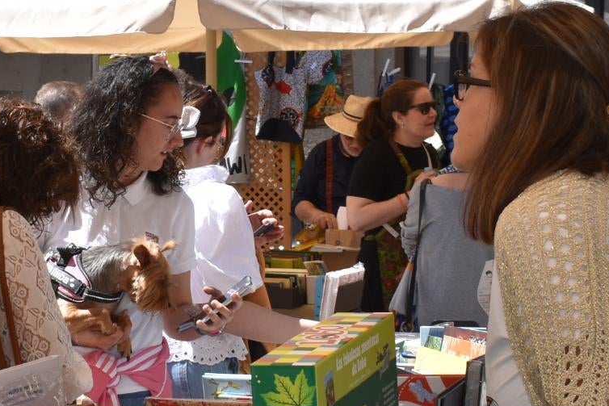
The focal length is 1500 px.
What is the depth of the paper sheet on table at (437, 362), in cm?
327.9
